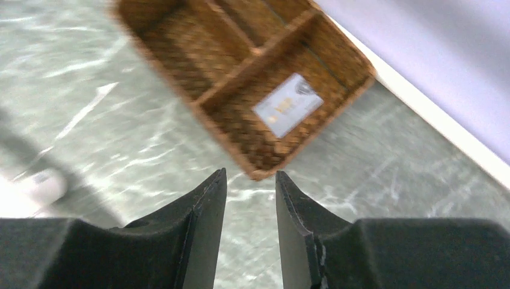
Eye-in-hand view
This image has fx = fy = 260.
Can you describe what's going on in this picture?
A gripper with two dark fingers hovers over a marbled surface, facing a divided container with a flat, pale rectangular item in one of its compartments. A pale wall or panel runs along the upper right, and a blurry white object sits at the lower left.

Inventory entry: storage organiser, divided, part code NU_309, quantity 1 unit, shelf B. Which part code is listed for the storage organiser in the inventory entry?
Part code NU_309

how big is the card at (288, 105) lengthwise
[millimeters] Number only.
84

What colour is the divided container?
The divided container is brown.

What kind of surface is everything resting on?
Things are resting on a smooth grey-green surface with a pale, marble-like pattern.

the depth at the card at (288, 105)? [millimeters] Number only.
364

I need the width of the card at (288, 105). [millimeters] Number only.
56

